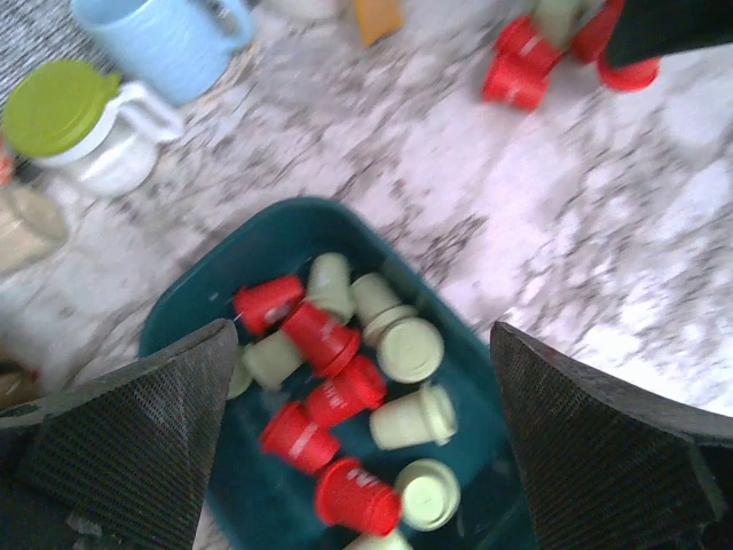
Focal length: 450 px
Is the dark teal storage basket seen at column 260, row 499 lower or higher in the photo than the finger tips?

In the photo, the dark teal storage basket seen at column 260, row 499 appears lower than the finger tips.

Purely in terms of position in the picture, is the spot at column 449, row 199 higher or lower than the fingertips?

The spot at column 449, row 199 is higher in the picture.

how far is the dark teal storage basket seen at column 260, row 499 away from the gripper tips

Looks like 6.8 inches.

